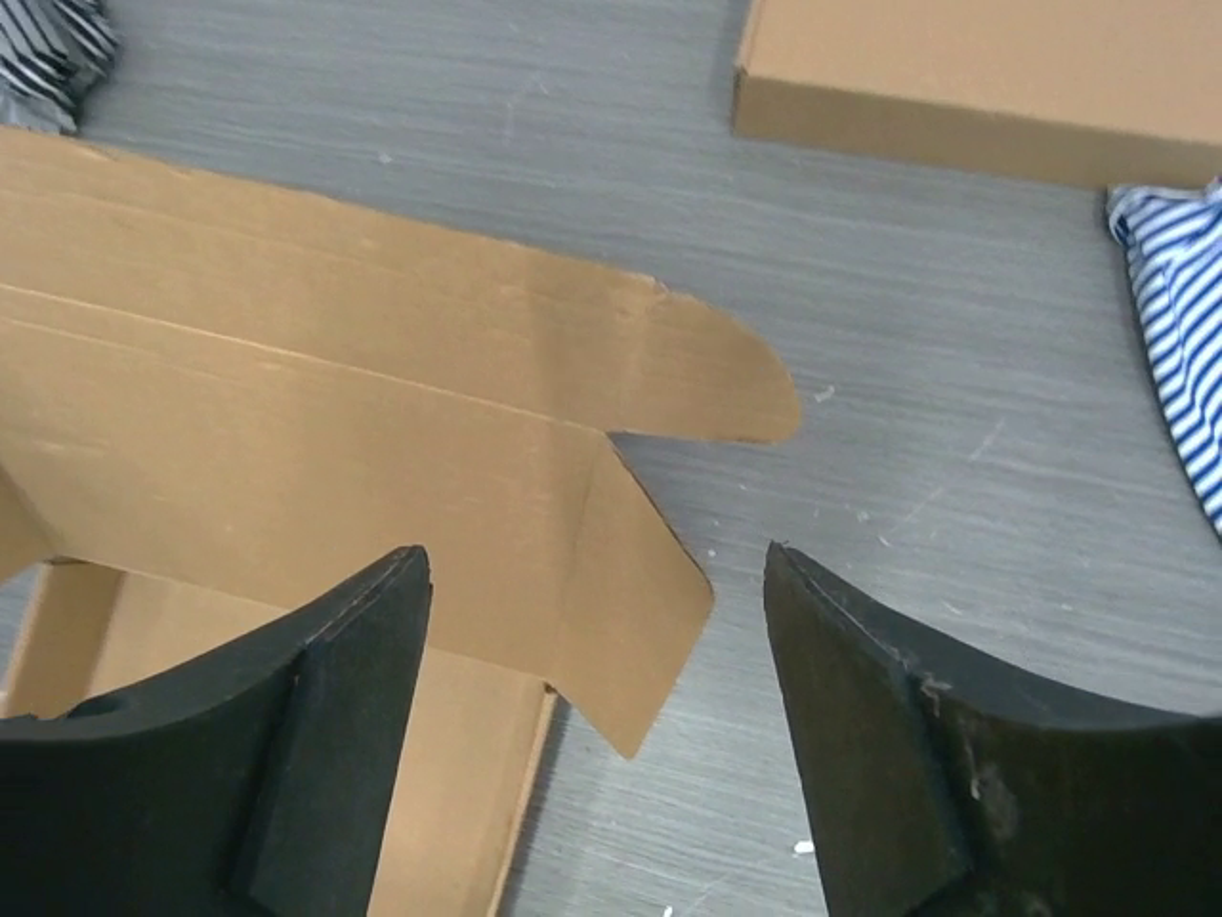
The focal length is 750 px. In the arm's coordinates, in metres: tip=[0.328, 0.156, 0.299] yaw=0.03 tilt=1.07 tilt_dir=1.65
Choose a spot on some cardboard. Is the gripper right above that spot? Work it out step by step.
Cardboard: at (1089, 94)
Spot straight below the gripper: (650, 596)
Error right in the picture: about 0.231 m
Error up in the picture: about 0.247 m
Picture right, in the arm's axes = (cos(yaw), sin(yaw)) = (cos(0.03), sin(0.03)) = (1.000, 0.030)
Picture up, in the arm's axes = (-sin(yaw), cos(yaw)) = (-0.030, 1.000)
Move = error right * picture right + error up * picture up = 0.231 * (1.000, 0.030) + 0.247 * (-0.030, 1.000) = (0.224, 0.254) m
New position = tip + move = (0.328, 0.156) + (0.224, 0.254) = (0.552, 0.410) m
Length of the move = sqrt(0.224^2 + 0.254^2) = 0.339 m
Lined up (within 0.02 m)? 0.339 >= 0.02, so no
